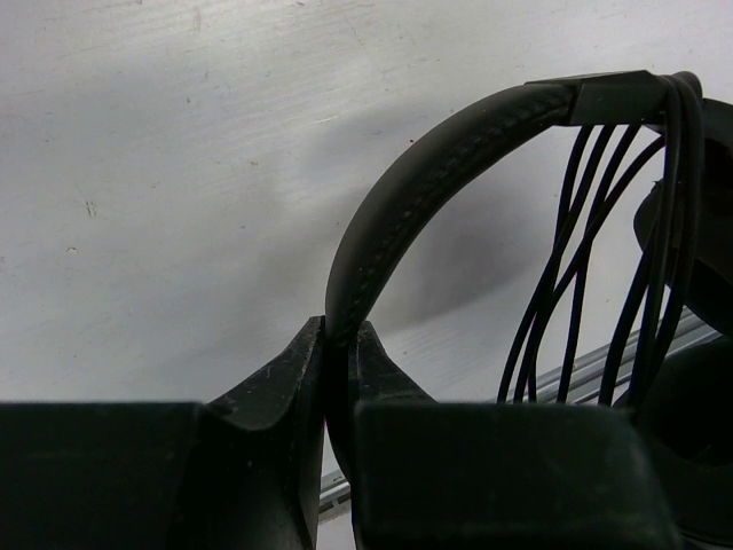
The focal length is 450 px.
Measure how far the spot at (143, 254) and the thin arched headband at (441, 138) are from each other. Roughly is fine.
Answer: around 142 mm
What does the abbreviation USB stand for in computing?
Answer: Universal Serial Bus
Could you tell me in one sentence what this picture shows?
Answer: A dark gripper is at a black, curved, stitched band with several thin black cords hanging at one end, above a scuffed pale surface.
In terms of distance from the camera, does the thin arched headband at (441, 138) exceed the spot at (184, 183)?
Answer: no
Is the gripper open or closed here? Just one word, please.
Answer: Closed
